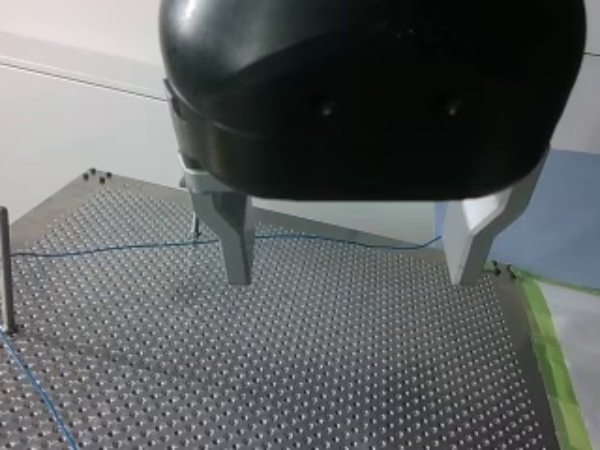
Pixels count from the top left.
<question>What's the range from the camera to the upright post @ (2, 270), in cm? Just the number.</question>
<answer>62.4</answer>
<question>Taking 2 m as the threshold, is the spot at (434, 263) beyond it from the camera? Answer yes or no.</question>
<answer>no</answer>
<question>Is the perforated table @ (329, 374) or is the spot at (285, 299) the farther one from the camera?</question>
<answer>spot at (285, 299)</answer>
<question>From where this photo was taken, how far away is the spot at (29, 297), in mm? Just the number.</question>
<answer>721</answer>
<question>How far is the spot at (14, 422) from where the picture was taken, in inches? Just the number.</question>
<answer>21.6</answer>
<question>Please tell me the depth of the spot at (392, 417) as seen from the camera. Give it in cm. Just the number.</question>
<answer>64.8</answer>
